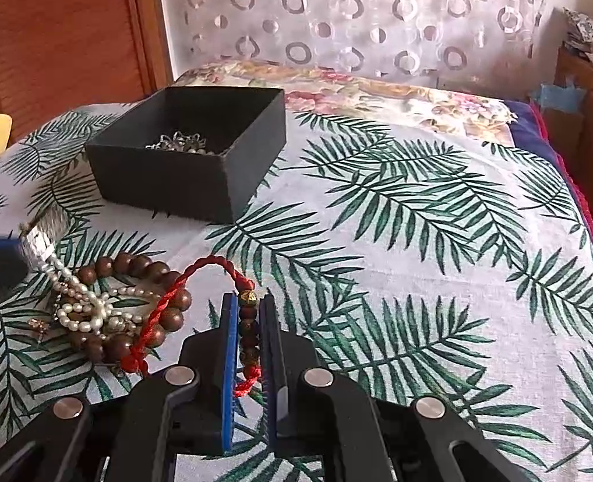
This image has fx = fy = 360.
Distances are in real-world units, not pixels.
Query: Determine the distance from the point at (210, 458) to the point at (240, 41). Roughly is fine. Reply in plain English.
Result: Between the point at (210, 458) and the point at (240, 41), the distance is 2295 mm.
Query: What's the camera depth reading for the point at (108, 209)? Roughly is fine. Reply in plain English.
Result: Relative to the camera, the point at (108, 209) sits at a depth of 265 mm.
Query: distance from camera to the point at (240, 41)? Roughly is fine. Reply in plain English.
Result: The image puts the point at (240, 41) at a depth of 1974 mm.
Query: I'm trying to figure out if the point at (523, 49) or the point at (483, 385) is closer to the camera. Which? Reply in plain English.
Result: Between the point at (483, 385) and the point at (523, 49), the nearer to the camera turns out to be the point at (483, 385).
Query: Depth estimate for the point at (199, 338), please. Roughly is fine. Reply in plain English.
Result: The point at (199, 338) sits 95 mm from the camera.
